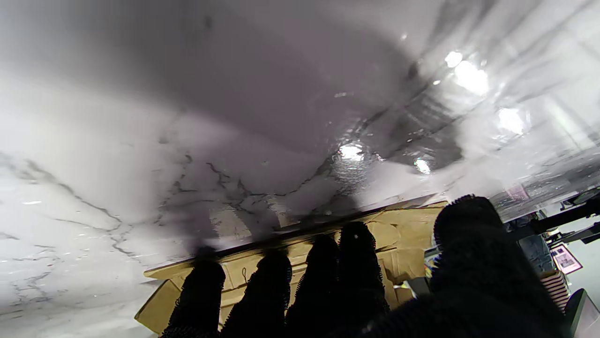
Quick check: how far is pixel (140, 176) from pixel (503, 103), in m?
Just about 0.113 m.
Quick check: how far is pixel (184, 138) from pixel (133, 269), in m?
Just about 0.110 m.
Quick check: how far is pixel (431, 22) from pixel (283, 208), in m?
Just about 0.085 m.
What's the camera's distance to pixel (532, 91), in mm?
Around 82 mm.
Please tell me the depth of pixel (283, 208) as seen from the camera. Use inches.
Around 4.5 in.
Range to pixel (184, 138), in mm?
That's 57 mm.
